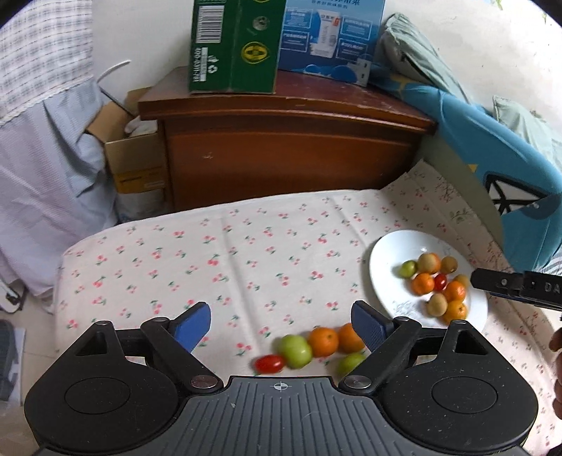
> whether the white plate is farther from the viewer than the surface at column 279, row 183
no
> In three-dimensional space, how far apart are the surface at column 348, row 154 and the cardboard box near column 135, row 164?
That's roughly 41.4 centimeters.
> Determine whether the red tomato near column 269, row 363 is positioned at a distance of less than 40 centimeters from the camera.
yes
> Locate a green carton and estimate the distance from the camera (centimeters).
column 233, row 46, 25.1 centimeters
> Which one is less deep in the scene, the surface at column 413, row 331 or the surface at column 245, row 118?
The surface at column 413, row 331 is the nearer one.
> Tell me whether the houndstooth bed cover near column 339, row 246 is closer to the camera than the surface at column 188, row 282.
I can't find the houndstooth bed cover in this picture.
